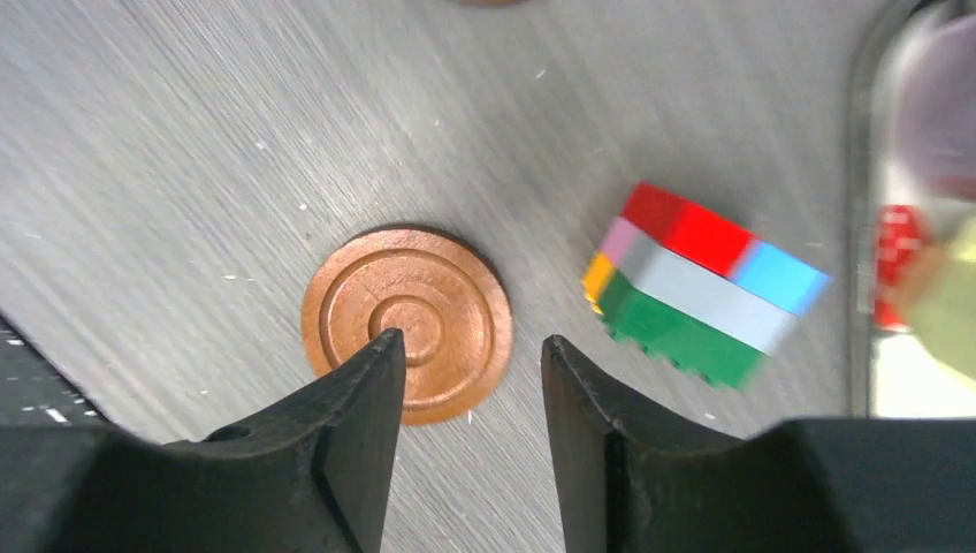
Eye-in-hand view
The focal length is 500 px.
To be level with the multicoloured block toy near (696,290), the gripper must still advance 4 centimetres.
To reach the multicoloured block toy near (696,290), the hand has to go right.
